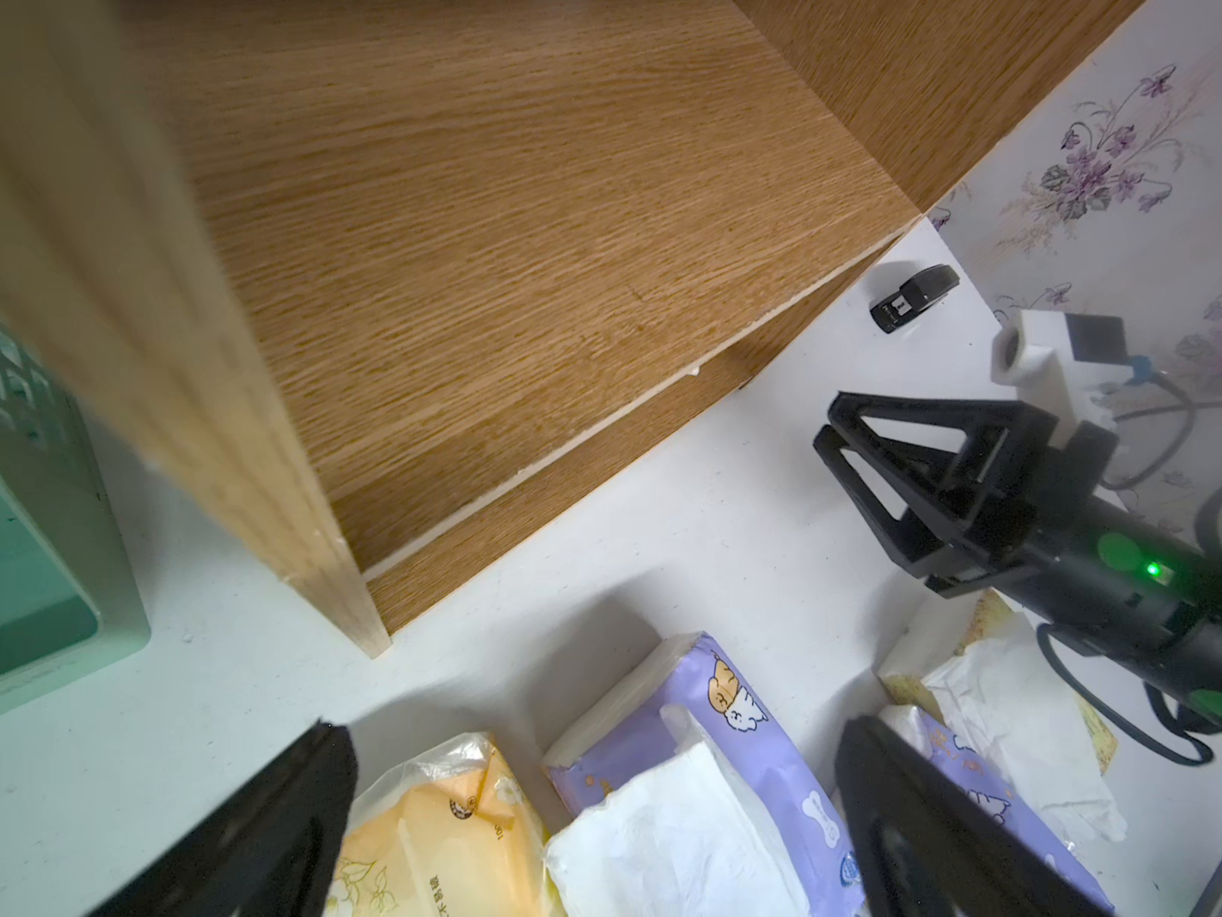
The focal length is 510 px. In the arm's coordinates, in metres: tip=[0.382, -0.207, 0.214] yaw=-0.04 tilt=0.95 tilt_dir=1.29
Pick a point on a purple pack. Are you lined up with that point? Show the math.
Purple pack: at (616, 743)
Going straight down, the gripper lands at: (479, 724)
Gap right in the picture ≈ 0.056 m
Gap up in the picture ≈ -0.007 m
Picture right, in the arm's axes = (cos(yaw), sin(yaw)) = (cos(-0.04), sin(-0.04)) = (0.999, -0.040)
Picture up, in the arm's axes = (-sin(yaw), cos(yaw)) = (0.040, 0.999)
Move = gap right × picture right + gap up × picture up = 0.056 × (0.999, -0.040) + (-0.007) × (0.040, 0.999) = (0.056, -0.009) m
Target = tip + move = (0.382, -0.207) + (0.056, -0.009) = (0.438, -0.216) m
Length of the move = √(0.056² + (-0.009)²) = 0.057 m
Lined up (within 0.02 m)? 0.057 ≥ 0.02, so no
